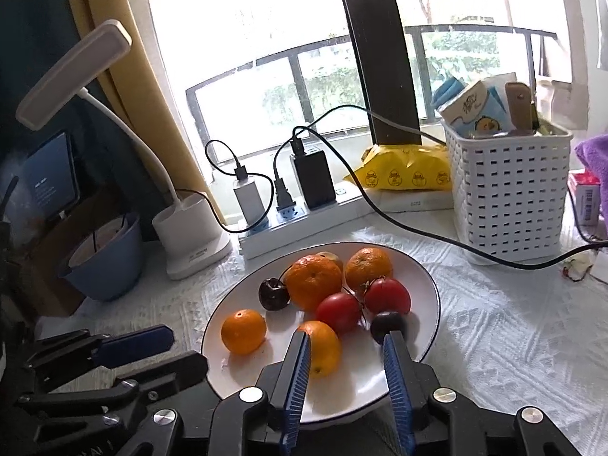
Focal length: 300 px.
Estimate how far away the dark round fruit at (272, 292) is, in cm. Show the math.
Real size ≈ 2.9 cm
Edges: (267, 278), (278, 310)
Size in the image = √((278 - 267)² + (310 - 278)²) = 34 px
Depth = focal length × real size / size in the image = 300 × 2.9 / 34 = 25.6 cm
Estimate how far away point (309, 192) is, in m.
0.341
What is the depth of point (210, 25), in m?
1.241
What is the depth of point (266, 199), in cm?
35.4
